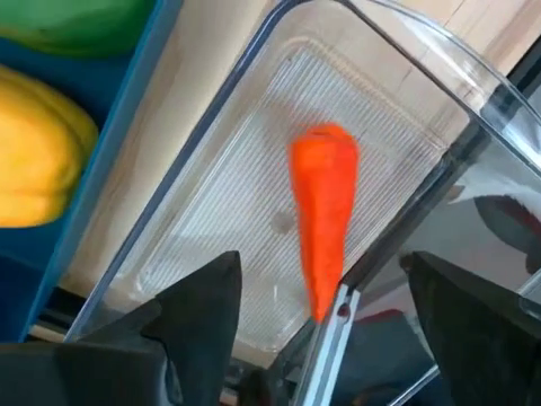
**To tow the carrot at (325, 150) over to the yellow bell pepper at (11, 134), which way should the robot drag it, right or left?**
Left.

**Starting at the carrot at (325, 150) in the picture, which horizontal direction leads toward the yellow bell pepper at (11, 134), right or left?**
Left.

